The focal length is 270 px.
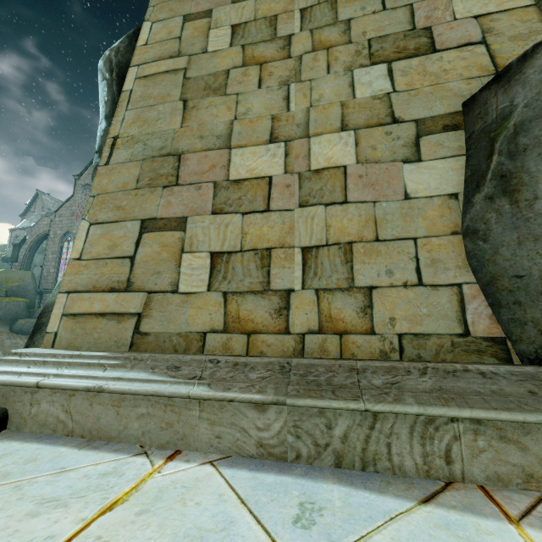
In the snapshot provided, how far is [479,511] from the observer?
1.06 meters

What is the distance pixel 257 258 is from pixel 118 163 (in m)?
1.83

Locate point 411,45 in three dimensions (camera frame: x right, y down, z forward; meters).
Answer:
(1.20, -1.93, 2.32)

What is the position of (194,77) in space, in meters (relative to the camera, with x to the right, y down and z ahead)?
(-0.79, -2.00, 2.80)

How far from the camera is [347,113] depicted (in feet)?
7.44

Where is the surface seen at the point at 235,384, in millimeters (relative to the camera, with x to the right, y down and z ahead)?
(-207, 666, 1597)

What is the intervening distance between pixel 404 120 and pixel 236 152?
139 centimetres

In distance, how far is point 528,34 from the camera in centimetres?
210

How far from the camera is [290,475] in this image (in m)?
1.30

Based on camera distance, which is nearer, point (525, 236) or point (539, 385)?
point (539, 385)

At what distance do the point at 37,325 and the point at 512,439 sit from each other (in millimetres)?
4290

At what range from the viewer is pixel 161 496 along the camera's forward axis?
1137 mm

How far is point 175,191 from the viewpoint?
2.44 m

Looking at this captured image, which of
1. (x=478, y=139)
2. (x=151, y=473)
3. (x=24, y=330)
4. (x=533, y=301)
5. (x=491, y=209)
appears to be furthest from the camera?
(x=24, y=330)

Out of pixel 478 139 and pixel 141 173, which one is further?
pixel 141 173

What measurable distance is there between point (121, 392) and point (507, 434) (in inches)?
80.8

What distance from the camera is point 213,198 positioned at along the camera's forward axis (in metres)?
2.33

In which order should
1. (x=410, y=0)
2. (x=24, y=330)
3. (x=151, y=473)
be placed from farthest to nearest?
(x=24, y=330)
(x=410, y=0)
(x=151, y=473)

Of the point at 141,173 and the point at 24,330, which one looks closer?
the point at 141,173

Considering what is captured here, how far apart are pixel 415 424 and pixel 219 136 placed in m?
2.60

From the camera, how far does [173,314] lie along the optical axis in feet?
6.91

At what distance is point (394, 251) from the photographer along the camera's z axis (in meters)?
1.87

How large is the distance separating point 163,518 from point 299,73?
3200mm
